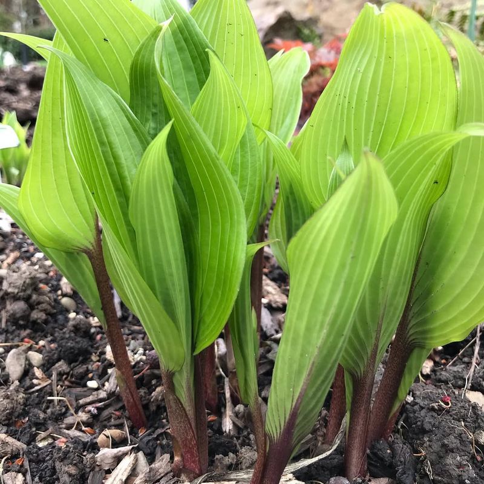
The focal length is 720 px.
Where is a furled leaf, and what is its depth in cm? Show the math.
Position in the image: (210, 224)
Opposite edges: (161, 76), (217, 335)
Apparent span = √((217 - 161)² + (335 - 76)²) = 265 px
Physical span ≈ 11.9 cm
Distance from the camera = focal length · physical span / apparent span = 720 · 11.9 / 265 = 32.3 cm
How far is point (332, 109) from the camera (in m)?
0.336
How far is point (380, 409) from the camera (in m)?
0.383
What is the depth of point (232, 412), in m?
0.440
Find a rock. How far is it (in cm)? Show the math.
Position in the image: (16, 363)
Opposite edges: (14, 381), (17, 348)
Apparent span = √((17 - 14)² + (381 - 348)²) = 33 px
Physical span ≈ 2.3 cm
Distance from the camera = focal length · physical span / apparent span = 720 · 2.3 / 33 = 50.2 cm
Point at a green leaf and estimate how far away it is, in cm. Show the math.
Position in the image: (327, 296)
Opposite edges: (273, 441), (372, 155)
Apparent span = √((372 - 273)² + (441 - 155)²) = 303 px
Physical span ≈ 12.3 cm
Distance from the camera = focal length · physical span / apparent span = 720 · 12.3 / 303 = 29.2 cm
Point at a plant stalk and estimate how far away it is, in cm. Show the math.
Position in the image: (117, 337)
Opposite edges: (97, 224), (138, 428)
Apparent span = √((138 - 97)² + (428 - 224)²) = 208 px
Physical span ≈ 11.9 cm
Distance from the camera = focal length · physical span / apparent span = 720 · 11.9 / 208 = 41.2 cm
